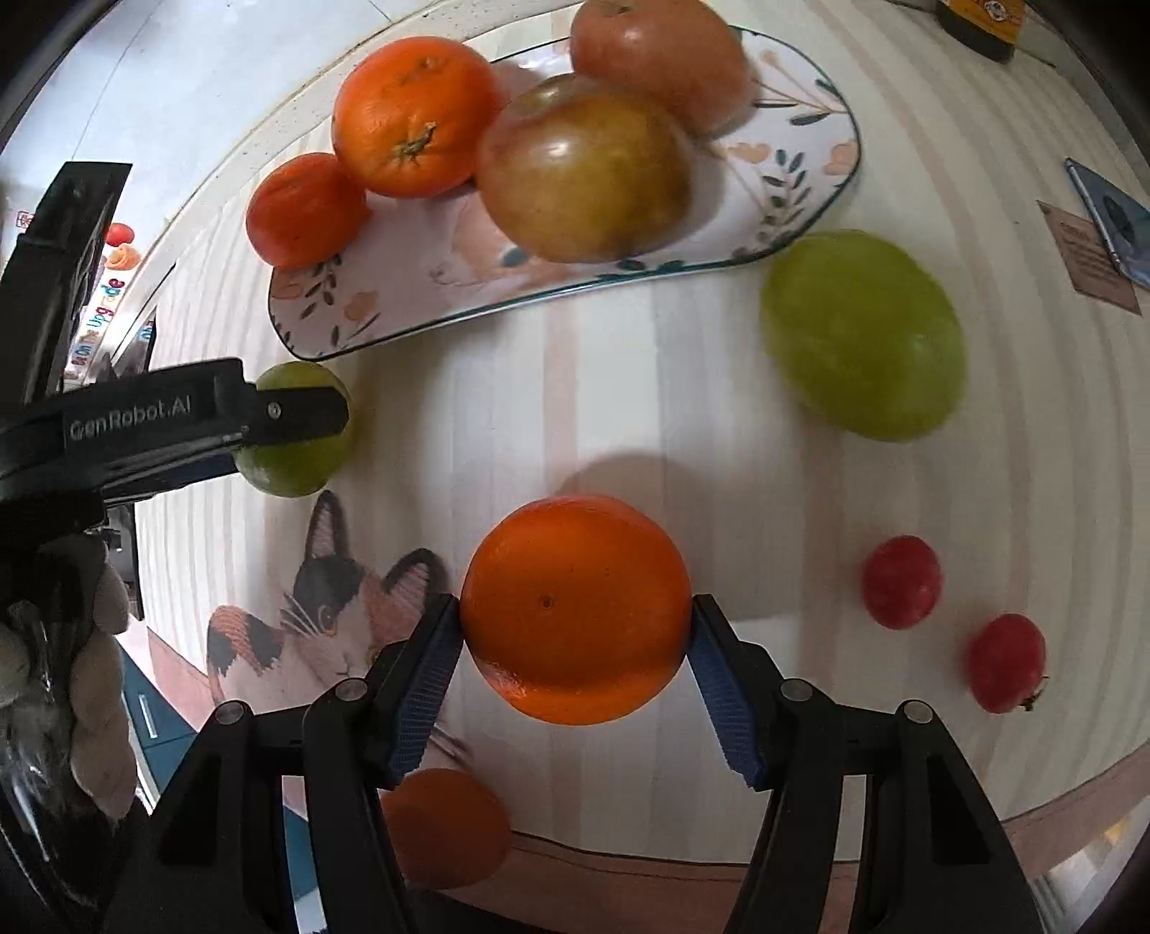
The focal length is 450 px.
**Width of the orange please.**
2.1 inches

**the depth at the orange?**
3.5 inches

